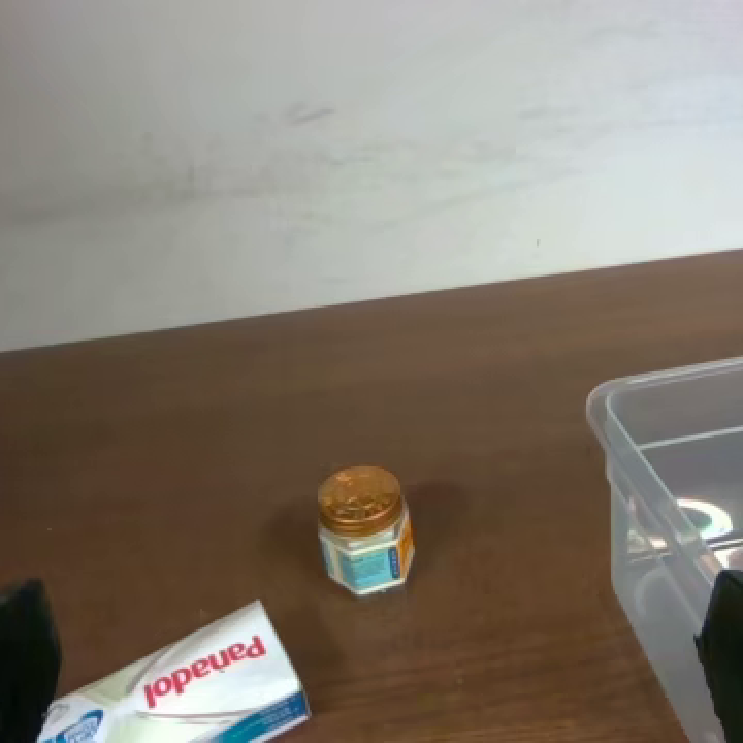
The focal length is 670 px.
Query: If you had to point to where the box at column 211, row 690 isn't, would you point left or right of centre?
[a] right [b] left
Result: [a]
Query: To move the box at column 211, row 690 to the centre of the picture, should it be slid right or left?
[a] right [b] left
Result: [a]
